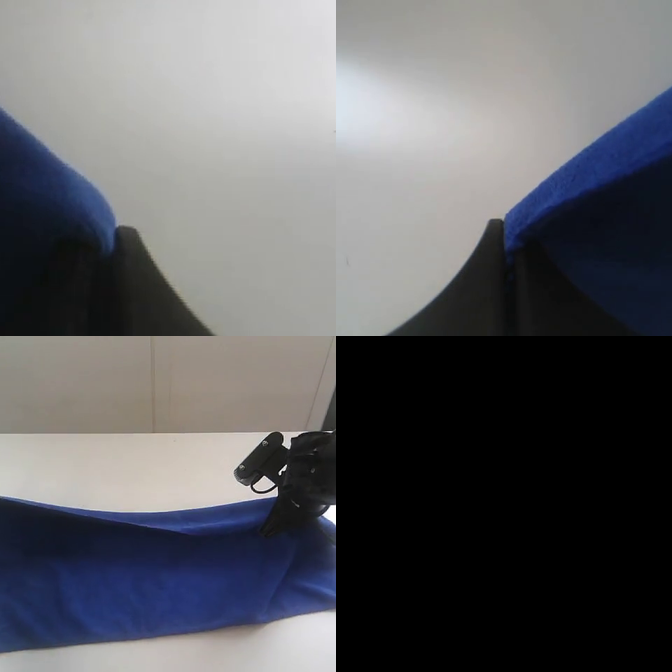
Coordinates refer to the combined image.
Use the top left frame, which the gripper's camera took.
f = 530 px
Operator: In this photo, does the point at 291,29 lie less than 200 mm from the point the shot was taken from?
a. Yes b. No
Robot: b.
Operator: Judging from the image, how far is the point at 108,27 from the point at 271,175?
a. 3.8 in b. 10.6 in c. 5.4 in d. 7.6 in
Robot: c.
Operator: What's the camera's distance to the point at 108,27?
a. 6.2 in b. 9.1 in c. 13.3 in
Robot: b.
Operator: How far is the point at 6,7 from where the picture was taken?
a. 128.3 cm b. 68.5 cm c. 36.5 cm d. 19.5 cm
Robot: d.
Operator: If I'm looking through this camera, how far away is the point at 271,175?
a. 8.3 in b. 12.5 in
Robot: b.
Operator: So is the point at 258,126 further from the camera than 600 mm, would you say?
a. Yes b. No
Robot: b.
